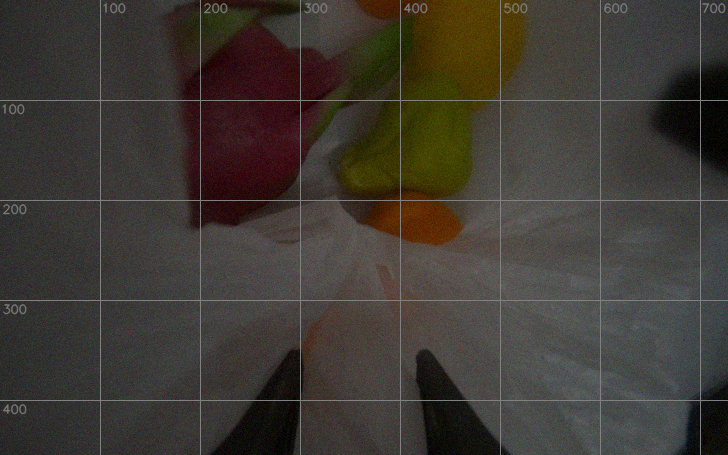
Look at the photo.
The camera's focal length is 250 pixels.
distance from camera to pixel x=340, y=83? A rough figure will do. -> About 136 millimeters.
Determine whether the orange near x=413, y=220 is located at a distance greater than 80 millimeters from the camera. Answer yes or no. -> Yes.
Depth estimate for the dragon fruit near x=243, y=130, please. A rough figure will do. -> About 103 millimeters.
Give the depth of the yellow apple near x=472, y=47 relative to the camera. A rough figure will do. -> About 149 millimeters.
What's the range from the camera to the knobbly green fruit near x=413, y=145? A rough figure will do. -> About 137 millimeters.
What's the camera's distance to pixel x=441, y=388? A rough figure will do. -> About 73 millimeters.
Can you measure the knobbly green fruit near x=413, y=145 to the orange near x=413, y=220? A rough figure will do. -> About 38 millimeters.
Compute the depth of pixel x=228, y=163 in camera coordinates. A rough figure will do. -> About 103 millimeters.
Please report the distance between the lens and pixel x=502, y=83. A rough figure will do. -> About 168 millimeters.
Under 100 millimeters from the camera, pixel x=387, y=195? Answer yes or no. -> No.
